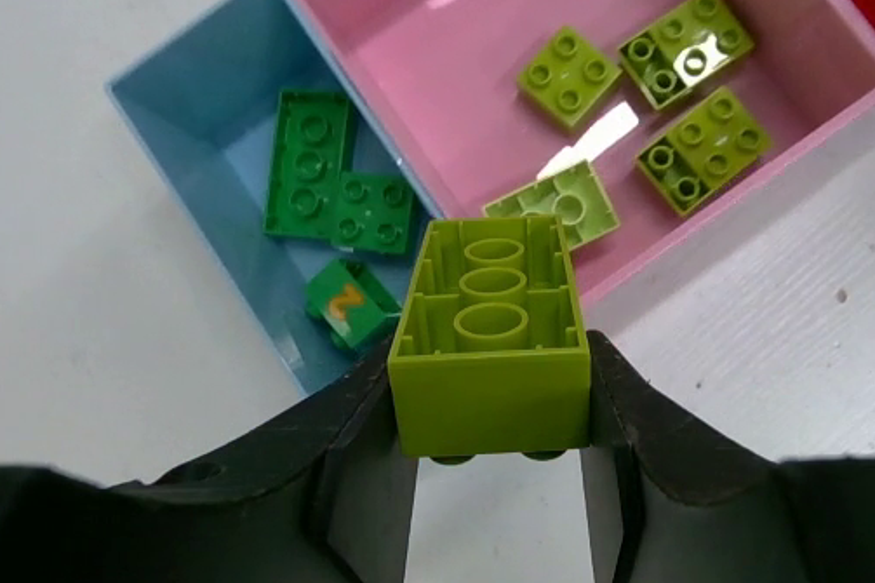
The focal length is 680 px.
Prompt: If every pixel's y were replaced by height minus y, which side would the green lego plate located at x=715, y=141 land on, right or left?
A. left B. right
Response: B

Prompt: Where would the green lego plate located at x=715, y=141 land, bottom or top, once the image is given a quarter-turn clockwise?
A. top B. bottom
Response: B

